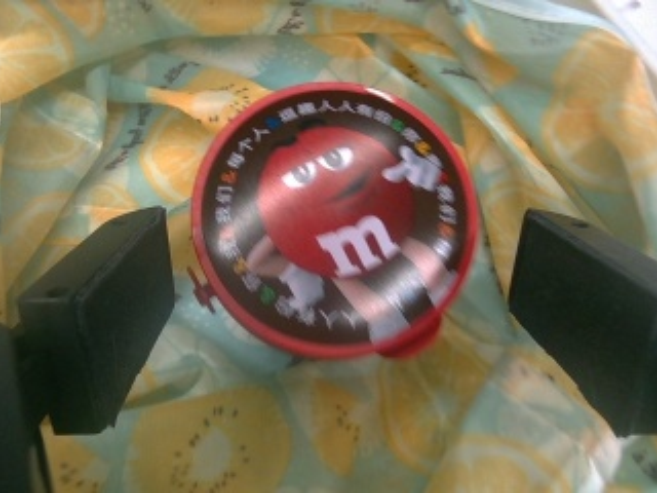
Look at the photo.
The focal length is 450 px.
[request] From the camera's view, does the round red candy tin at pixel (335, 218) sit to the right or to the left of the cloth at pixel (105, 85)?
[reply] Right.
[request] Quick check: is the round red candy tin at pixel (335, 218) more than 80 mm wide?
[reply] Nope.
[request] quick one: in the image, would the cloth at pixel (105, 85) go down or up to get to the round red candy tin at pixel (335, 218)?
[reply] Down.
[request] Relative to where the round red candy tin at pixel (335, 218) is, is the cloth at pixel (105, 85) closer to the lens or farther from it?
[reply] Farther.
